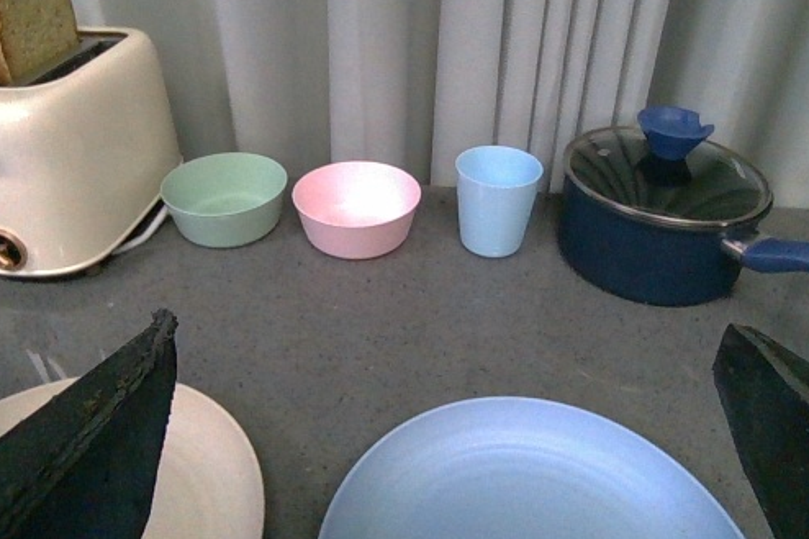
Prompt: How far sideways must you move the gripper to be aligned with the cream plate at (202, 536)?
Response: 0.107m left

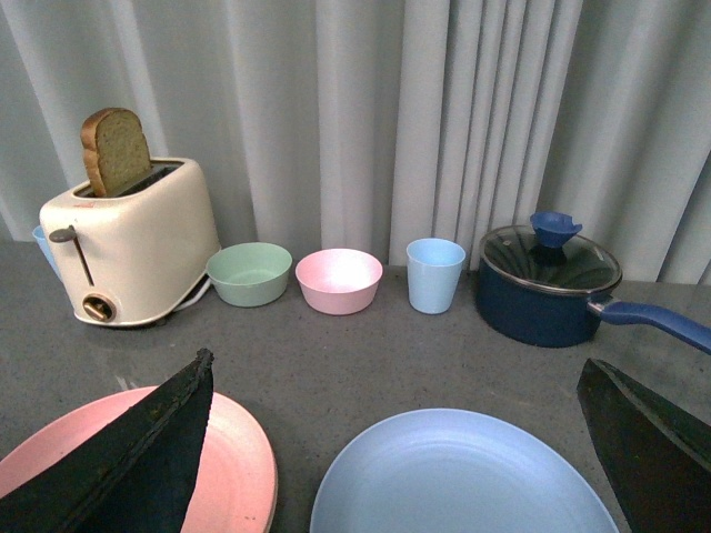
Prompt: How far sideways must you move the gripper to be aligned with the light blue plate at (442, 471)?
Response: 0.066m right

